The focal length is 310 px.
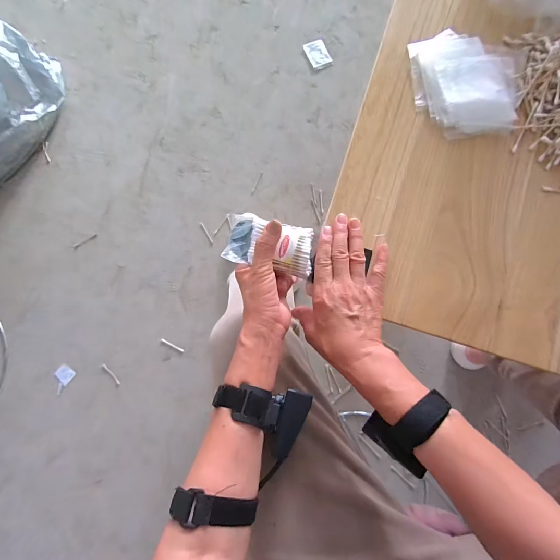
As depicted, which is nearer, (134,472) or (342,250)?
(342,250)

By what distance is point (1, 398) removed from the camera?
35.14 inches

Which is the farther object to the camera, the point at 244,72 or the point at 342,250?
the point at 244,72

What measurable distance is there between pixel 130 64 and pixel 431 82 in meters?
1.03

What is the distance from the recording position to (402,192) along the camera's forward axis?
0.40m

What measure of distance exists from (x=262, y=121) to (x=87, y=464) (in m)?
1.11

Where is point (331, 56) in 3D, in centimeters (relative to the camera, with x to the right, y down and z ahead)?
(16.4, -71.2, 100.2)

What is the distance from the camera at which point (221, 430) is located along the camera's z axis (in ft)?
0.99

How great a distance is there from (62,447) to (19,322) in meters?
0.38

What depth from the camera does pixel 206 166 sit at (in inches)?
37.99

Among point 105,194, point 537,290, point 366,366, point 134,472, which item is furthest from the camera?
point 105,194

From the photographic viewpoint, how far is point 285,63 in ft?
3.29

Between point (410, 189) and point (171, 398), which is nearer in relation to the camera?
point (410, 189)

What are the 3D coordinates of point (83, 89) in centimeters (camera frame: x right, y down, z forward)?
(-64.0, -62.0, 102.2)

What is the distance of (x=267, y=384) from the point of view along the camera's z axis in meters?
0.34

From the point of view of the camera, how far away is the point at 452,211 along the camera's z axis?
39.5 centimetres

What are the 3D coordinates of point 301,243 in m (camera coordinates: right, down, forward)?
(0.026, -0.045, 0.381)

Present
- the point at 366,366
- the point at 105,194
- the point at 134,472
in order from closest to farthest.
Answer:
the point at 366,366
the point at 134,472
the point at 105,194

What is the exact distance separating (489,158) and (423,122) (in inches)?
3.74

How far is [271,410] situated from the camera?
0.33m

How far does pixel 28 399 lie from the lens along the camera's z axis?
88.8cm

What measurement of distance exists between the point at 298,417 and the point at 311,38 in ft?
3.79

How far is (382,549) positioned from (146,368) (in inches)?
28.66
